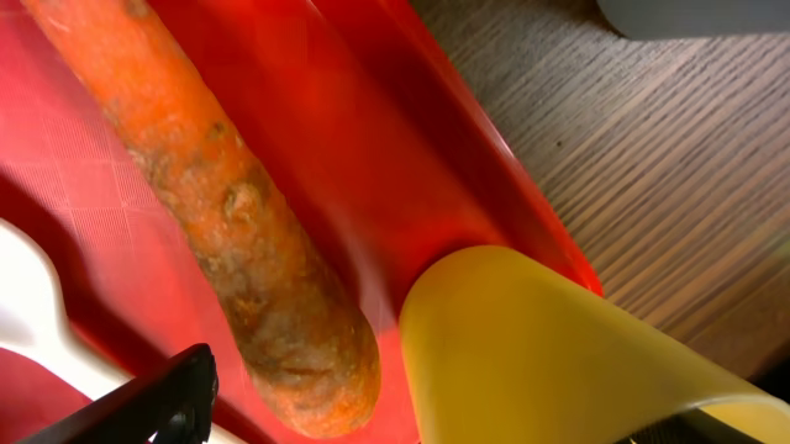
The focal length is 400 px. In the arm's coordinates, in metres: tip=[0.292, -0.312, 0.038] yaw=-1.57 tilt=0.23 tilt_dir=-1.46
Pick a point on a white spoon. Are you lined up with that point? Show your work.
White spoon: at (37, 337)
Going straight down, the gripper lands at: (363, 272)
Gap right in the picture: about -0.089 m
Gap up in the picture: about -0.002 m
Picture right, in the arm's axes = (cos(yaw), sin(yaw)) = (cos(-1.57), sin(-1.57)) = (0.001, -1.000)
Picture up, in the arm's axes = (-sin(yaw), cos(yaw)) = (1.000, 0.001)
Move = gap right * picture right + gap up * picture up = -0.089 * (0.001, -1.000) + (-0.002) * (1.000, 0.001) = (-0.002, 0.089) m
New position = tip + move = (0.292, -0.312) + (-0.002, 0.089) = (0.290, -0.223) m
Distance to move = sqrt((-0.002)^2 + 0.089^2) = 0.089 m
Lined up (within 0.02 m)? 0.089 >= 0.02, so no
